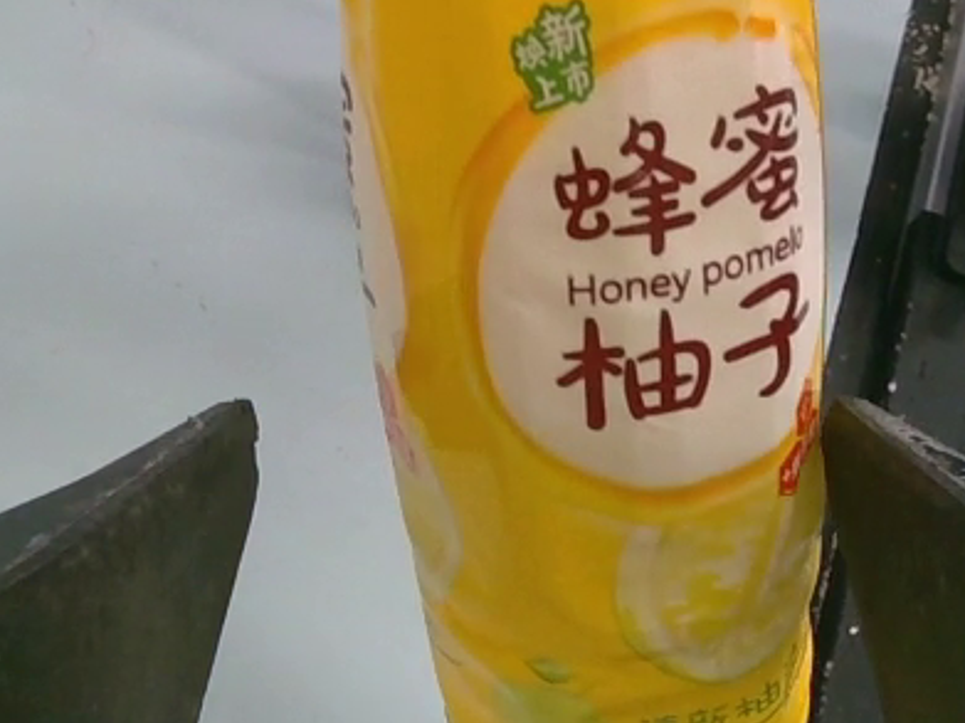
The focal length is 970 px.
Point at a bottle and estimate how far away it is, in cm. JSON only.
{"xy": [583, 107], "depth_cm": 10.0}
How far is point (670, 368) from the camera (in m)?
0.110
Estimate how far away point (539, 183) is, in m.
0.102
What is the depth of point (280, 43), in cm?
48.6
